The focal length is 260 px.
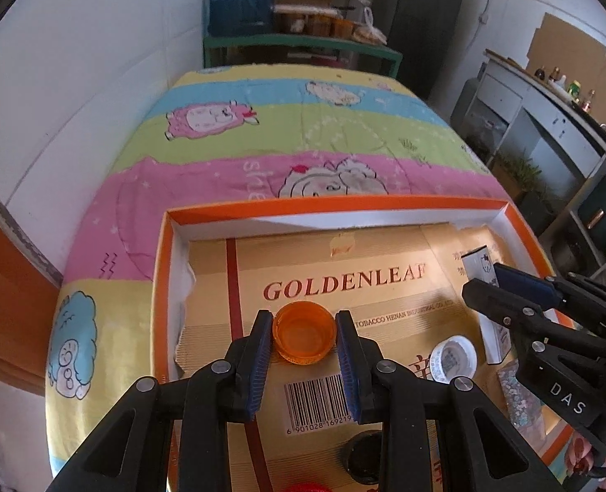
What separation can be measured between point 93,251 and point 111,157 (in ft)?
0.455

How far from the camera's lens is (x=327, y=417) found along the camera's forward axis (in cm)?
10.5

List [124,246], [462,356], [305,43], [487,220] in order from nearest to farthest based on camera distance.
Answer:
1. [462,356]
2. [124,246]
3. [487,220]
4. [305,43]

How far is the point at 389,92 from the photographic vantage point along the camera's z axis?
0.420 m

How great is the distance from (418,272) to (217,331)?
136 mm

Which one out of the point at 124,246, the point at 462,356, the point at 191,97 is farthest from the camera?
the point at 191,97

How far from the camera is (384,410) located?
0.060 meters

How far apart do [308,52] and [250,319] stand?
1.887 m

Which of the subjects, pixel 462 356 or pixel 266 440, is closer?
pixel 266 440

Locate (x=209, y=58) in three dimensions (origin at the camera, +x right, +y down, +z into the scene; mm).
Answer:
(-355, -715, 738)

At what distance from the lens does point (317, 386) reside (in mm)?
114

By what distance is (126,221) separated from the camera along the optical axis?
168mm

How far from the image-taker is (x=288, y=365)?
119 millimetres

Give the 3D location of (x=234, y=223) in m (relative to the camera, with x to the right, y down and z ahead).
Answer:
(-0.043, -0.014, 0.156)

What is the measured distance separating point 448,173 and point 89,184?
1.287 ft

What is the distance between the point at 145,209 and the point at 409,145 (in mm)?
298

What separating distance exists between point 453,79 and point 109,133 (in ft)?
8.014

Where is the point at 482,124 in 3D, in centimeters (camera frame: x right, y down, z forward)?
(106.9, -73.6, 113.5)

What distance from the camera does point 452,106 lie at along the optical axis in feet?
5.628

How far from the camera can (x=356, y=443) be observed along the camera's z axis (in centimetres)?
9.0

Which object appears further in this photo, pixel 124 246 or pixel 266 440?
pixel 124 246

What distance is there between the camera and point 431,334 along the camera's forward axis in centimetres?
13.8
